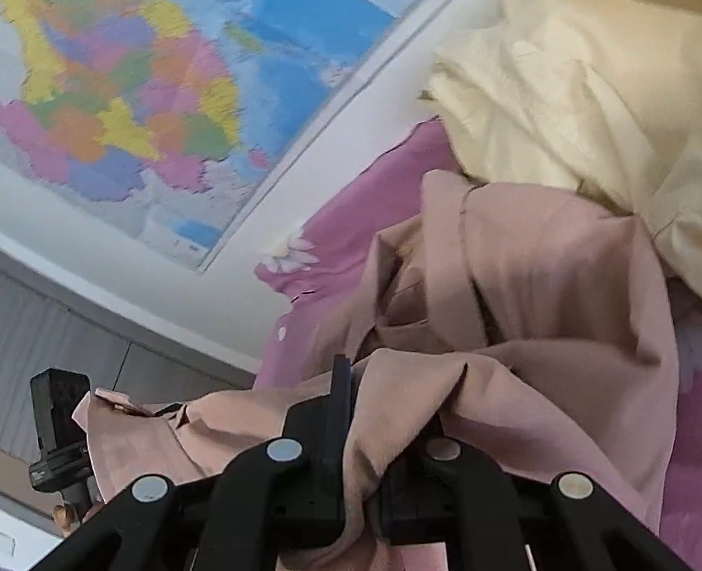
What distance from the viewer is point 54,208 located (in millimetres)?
824

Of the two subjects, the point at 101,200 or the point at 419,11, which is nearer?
the point at 419,11

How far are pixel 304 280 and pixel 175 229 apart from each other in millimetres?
267

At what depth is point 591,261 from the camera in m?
0.165

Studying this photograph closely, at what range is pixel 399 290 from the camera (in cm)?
36.6

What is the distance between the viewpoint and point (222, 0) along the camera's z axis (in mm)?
302

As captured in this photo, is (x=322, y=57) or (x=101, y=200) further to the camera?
(x=101, y=200)

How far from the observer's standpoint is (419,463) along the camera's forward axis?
8.3cm

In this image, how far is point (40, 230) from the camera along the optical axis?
101.0 cm

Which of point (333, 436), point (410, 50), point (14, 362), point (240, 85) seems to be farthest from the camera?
point (14, 362)

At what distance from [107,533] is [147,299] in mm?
1384

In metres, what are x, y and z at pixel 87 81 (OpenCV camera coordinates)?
(-0.331, -0.248, 0.421)

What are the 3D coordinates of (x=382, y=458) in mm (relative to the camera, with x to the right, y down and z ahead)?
(6, 35, 83)

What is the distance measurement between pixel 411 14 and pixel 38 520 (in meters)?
1.838

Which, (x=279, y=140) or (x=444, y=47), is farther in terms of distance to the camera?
(x=279, y=140)

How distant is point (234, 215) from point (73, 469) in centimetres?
45.1

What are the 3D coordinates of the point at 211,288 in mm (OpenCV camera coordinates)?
(-340, 10, 1018)

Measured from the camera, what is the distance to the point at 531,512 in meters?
0.069

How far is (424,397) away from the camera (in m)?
0.095

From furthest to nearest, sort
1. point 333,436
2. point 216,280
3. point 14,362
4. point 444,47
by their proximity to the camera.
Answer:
point 14,362 > point 216,280 > point 444,47 > point 333,436

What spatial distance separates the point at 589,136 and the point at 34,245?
1552 millimetres

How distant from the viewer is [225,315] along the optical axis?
119.2 cm

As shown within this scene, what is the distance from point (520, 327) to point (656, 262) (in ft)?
0.283
